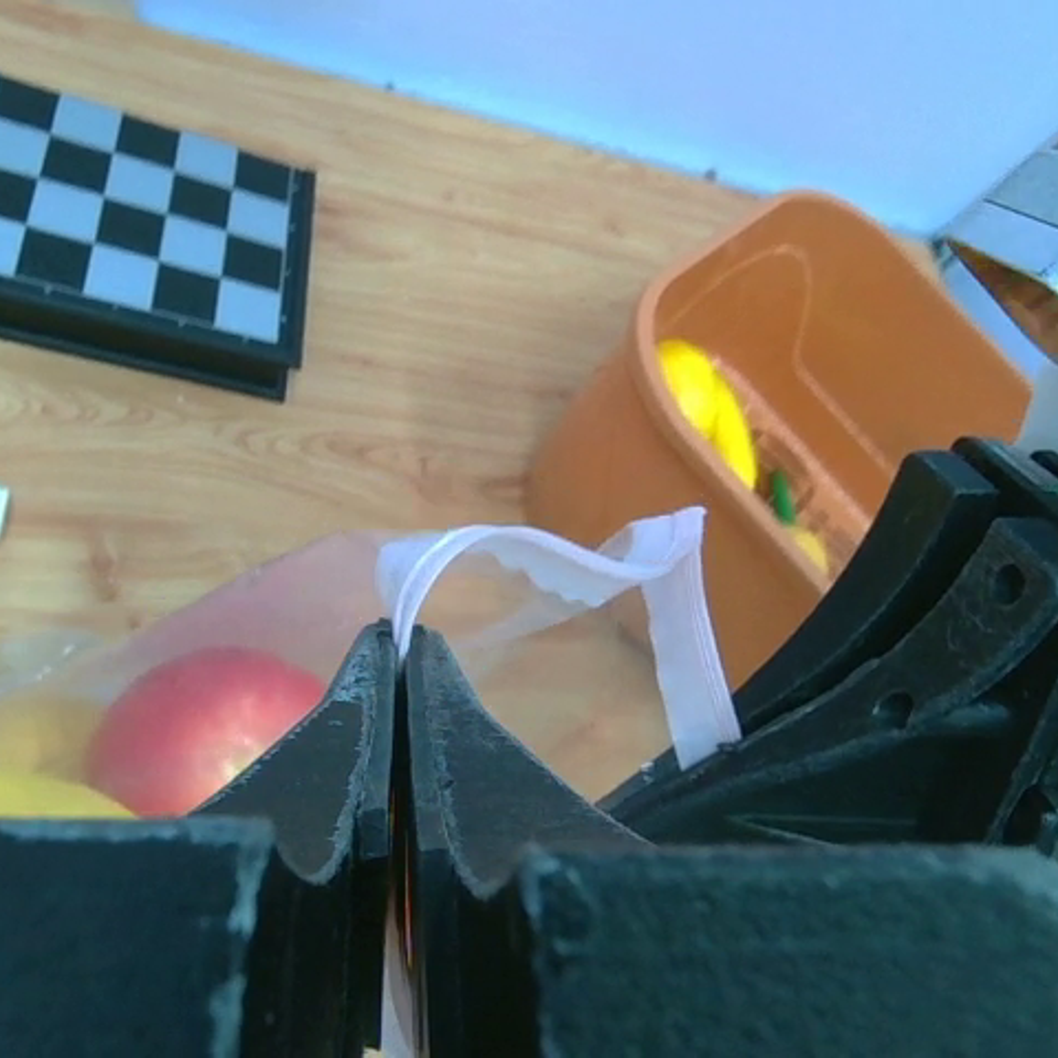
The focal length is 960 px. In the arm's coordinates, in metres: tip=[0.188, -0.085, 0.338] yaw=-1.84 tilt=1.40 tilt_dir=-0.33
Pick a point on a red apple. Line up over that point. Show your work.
Red apple: at (217, 704)
Where the gripper would land: (141, 906)
Offset right in the picture ≈ -0.013 m, after correcting for the viewing angle (in raw pixels, the point is right of the landing spot)
Offset up in the picture ≈ 0.020 m
Picture right, in the arm's axes = (cos(yaw), sin(yaw)) = (cos(-1.84), sin(-1.84)) = (-0.266, -0.964)
Picture up, in the arm's axes = (-sin(yaw), cos(yaw)) = (0.964, -0.266)
Move = offset right × picture right + offset up × picture up = -0.013 × (-0.266, -0.964) + 0.020 × (0.964, -0.266) = (0.023, 0.007) m
Goal = tip + move = (0.188, -0.085) + (0.023, 0.007) = (0.211, -0.078) m
Length of the move = √(0.023² + 0.007²) = 0.024 m
Lined up to begin with (within 0.02 m)? 0.024 ≥ 0.02, so no
